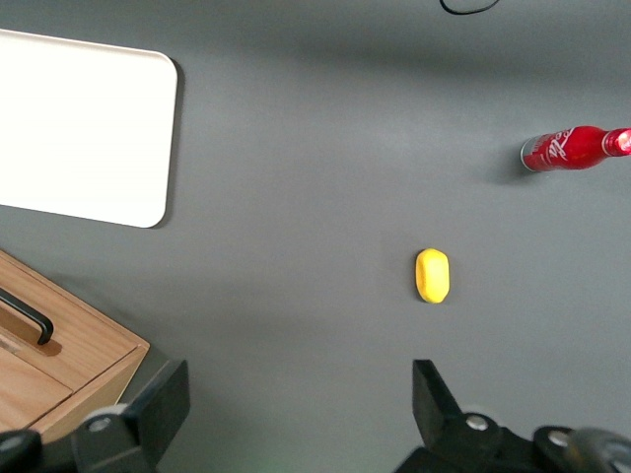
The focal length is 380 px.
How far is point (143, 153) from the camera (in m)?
0.58
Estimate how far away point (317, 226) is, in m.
0.58
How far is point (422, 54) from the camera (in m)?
0.54
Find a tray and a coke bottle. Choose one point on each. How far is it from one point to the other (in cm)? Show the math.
Tray: pixel (89, 128), depth ~ 57.8 cm
Coke bottle: pixel (572, 148), depth ~ 43.5 cm
Gap in the image plane ~ 64.9 cm
Depth gap = 57.8 - 43.5 = 14.3 cm
Total distance = sqrt(gap in the image plane**2 + depth gap**2) = sqrt(64.9**2 + 14.3**2) = 66.5 cm
